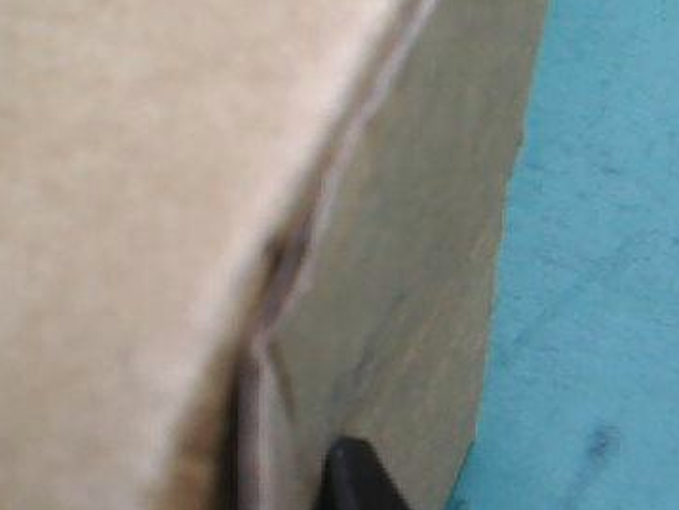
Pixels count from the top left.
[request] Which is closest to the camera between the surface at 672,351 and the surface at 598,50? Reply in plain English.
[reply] Looks like the surface at 672,351.
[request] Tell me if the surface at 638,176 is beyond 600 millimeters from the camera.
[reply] Nope
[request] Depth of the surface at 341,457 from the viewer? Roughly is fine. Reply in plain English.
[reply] Estimated at 108 millimeters.
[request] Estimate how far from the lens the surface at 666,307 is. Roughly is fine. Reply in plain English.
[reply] That's 247 millimeters.
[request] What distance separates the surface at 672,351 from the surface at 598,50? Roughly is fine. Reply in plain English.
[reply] Straight line: 92 millimeters.
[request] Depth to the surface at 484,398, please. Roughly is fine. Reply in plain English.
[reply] Depth: 244 millimeters.
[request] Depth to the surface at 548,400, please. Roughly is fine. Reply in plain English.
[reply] About 242 millimeters from the camera.
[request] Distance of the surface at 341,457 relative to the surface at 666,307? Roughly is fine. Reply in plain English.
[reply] The distance is about 162 millimeters.
